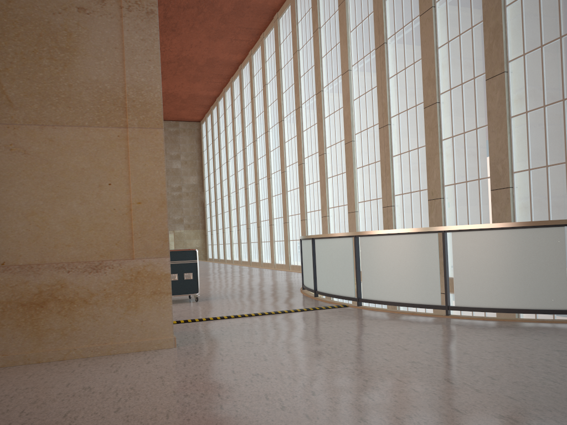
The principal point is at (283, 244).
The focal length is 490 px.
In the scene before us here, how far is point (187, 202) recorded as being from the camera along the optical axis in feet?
202

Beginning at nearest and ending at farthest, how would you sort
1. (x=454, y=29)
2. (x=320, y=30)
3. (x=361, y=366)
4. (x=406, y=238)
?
(x=361, y=366), (x=406, y=238), (x=454, y=29), (x=320, y=30)

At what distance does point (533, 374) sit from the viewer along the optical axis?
545 centimetres

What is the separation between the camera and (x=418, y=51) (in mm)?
19049

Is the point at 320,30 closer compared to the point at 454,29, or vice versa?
the point at 454,29

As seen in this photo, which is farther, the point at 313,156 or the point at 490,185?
the point at 313,156

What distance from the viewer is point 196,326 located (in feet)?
32.2

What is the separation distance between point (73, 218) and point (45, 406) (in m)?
3.17

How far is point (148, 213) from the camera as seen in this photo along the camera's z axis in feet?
25.5

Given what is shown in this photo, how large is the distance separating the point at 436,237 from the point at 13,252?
24.4ft

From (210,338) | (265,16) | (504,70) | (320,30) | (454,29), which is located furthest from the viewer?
(265,16)

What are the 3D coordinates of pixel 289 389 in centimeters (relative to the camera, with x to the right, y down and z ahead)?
(7, 158, 533)

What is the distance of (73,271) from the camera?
24.3ft

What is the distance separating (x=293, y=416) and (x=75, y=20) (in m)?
6.67

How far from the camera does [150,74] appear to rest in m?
7.81

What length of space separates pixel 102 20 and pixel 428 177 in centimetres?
1381

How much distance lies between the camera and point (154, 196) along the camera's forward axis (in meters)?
7.81

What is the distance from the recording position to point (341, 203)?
25947 mm

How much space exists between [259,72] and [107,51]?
32.4 metres

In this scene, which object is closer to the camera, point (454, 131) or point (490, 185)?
point (490, 185)

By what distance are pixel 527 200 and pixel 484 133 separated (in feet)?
9.29

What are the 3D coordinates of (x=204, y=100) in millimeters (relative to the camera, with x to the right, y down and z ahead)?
(-8530, -15595, 52972)

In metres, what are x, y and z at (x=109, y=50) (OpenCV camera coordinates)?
(-2.71, -3.02, 7.64)
